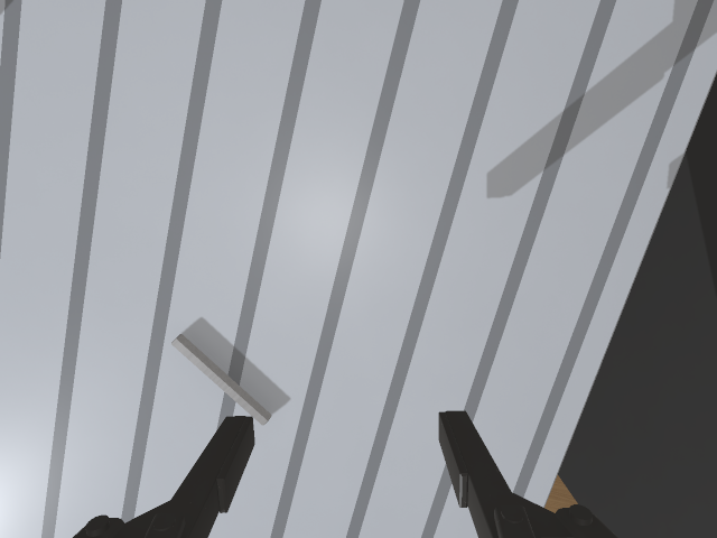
camera to the spot at [713, 117] distance pls
Options: 36 centimeters | 60 centimeters | 99 centimeters | 22 centimeters
60 centimeters

In this picture, how far from the camera is the spot at [287, 2]?
Options: 4 centimeters | 9 centimeters | 17 centimeters
17 centimeters

distance the spot at [678, 133] and the spot at [713, 117]
Options: 58 centimeters | 29 centimeters
58 centimeters

How far does the camera sit from the spot at [104, 155]?
Options: 51 centimeters | 18 centimeters | 26 centimeters | 36 centimeters
18 centimeters

For this image, determine the depth of the spot at [678, 133].
Options: 9 centimeters | 18 centimeters
18 centimeters

Range to the spot at [538, 58]?
Options: 17 centimeters | 32 centimeters
17 centimeters

Need depth of the spot at [683, 100] from the camera.
Options: 9 centimeters | 36 centimeters | 18 centimeters | 71 centimeters
18 centimeters

